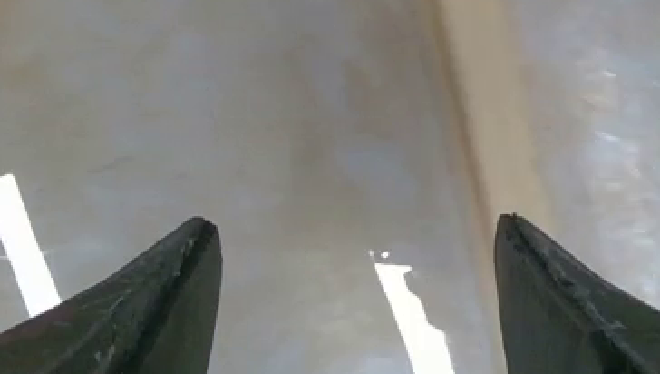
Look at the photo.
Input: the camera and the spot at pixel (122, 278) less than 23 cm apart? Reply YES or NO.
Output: YES.
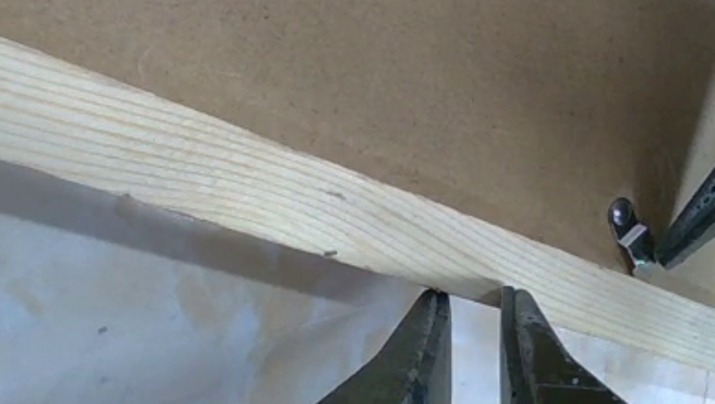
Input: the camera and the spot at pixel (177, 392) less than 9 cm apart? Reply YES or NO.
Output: NO.
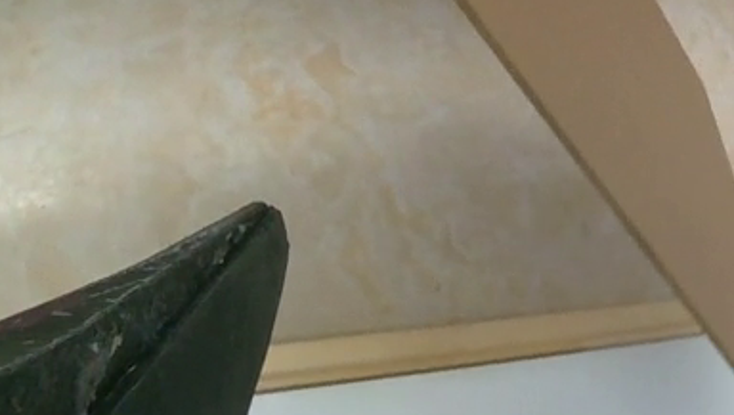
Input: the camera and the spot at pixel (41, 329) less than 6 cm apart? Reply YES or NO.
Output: NO.
